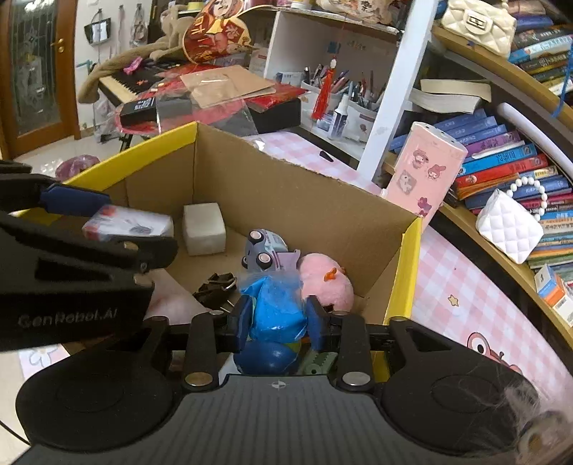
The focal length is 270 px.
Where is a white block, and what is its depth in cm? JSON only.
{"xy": [203, 225], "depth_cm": 26.8}
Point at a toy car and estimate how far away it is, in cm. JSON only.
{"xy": [267, 252], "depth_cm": 24.3}
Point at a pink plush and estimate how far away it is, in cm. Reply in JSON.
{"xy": [325, 280], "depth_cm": 21.6}
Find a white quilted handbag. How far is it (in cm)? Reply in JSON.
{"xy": [504, 221], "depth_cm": 32.6}
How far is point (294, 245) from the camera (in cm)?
27.5
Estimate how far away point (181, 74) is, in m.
0.654
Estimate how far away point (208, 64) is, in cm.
72.5
